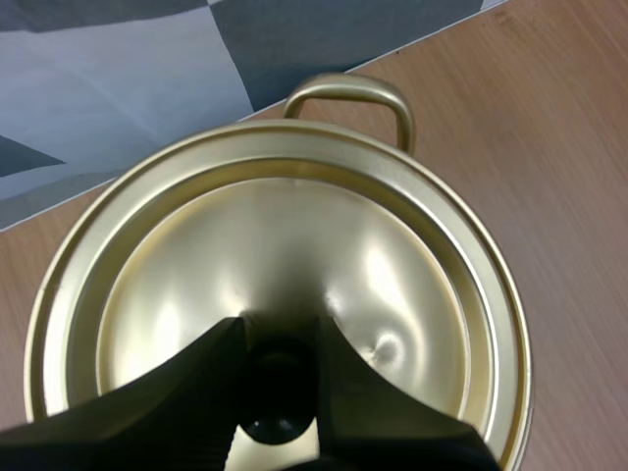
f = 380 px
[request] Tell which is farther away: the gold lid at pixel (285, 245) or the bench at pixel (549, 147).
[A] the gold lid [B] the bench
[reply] [B]
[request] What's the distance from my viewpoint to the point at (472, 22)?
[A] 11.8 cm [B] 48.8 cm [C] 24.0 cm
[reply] [C]
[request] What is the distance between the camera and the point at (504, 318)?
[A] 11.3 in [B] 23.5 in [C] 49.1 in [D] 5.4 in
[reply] [D]
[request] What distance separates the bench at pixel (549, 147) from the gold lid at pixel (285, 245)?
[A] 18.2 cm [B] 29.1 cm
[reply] [A]
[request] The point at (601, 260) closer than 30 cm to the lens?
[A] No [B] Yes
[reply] [B]
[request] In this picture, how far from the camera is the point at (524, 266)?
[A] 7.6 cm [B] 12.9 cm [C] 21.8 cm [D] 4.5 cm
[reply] [C]
